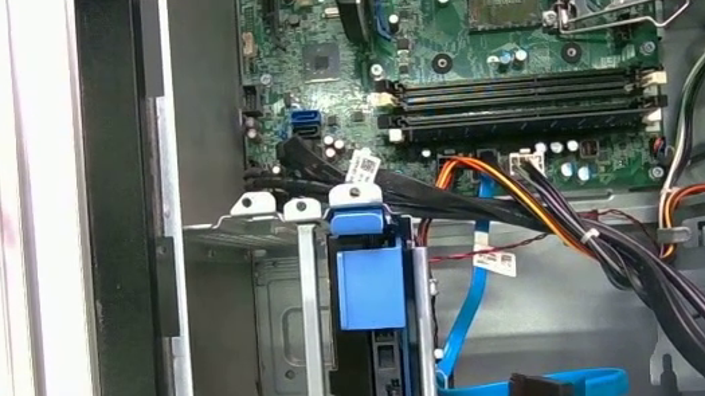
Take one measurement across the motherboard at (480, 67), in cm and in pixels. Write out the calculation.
Actual span ≈ 24.0 cm
Edges: (242, 67), (658, 67)
Span in pixels = 658 - 242 = 416 px
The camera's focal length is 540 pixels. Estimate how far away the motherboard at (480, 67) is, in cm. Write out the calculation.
Distance from the camera = focal length × actual span / span in pixels = 540 × 24.0 / 416 = 31.2 cm
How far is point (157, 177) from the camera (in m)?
0.168
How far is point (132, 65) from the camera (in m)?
0.163
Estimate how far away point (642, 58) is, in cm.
30.7
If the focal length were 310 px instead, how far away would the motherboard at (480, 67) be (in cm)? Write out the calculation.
Distance from the camera = focal length × actual span / span in pixels = 310 × 24.0 / 416 = 17.9 cm
